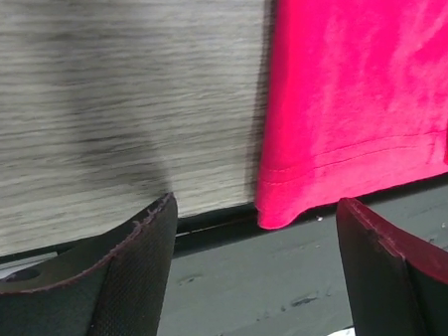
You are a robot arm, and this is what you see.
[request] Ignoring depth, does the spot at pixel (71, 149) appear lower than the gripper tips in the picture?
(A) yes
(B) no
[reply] B
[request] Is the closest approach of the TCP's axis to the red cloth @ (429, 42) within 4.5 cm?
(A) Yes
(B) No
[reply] B
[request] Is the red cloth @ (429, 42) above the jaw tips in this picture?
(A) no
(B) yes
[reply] B
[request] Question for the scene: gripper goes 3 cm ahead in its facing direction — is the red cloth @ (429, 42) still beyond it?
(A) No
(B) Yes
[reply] B
